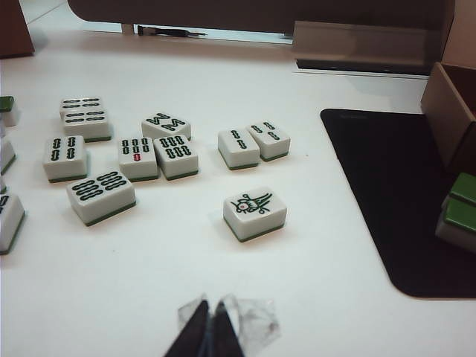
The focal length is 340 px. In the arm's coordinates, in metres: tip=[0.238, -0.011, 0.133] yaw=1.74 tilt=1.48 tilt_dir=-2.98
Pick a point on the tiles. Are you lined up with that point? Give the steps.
Tiles: at (254, 213)
Where the gripper would land if lowered vertically: below the image
Offset right in the image ≈ 0.020 m
Offset up in the image ≈ 0.147 m
Image right, in the arm's axes = (cos(yaw), sin(yaw)) = (cos(1.74), sin(1.74)) = (-0.168, 0.986)
Image up, in the arm's axes = (-sin(yaw), cos(yaw)) = (-0.986, -0.168)
Move = offset right × image right + offset up × image up = 0.020 × (-0.168, 0.986) + 0.147 × (-0.986, -0.168) = (-0.148, -0.005) m
Goal = tip + move = (0.238, -0.011) + (-0.148, -0.005) = (0.090, -0.016) m
Length of the move = √((-0.148)² + (-0.005)²) = 0.148 m
Lined up (within 0.02 m)? 0.148 ≥ 0.02, so no
